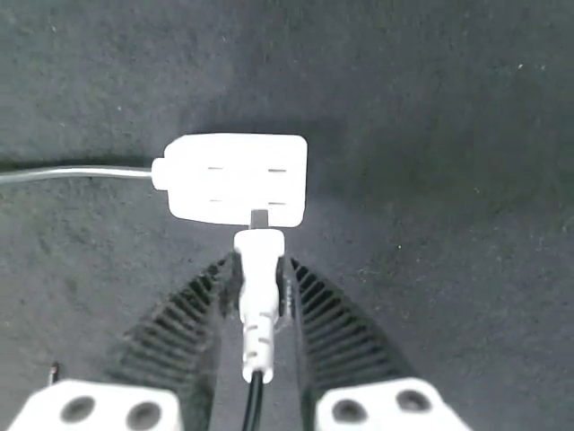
For the white outlet socket, the width is 3.3 cm.
The estimate for the length of the white outlet socket is 5.7 cm.
Seen from the camera, of the white plug and the white outlet socket the further one is the white outlet socket.
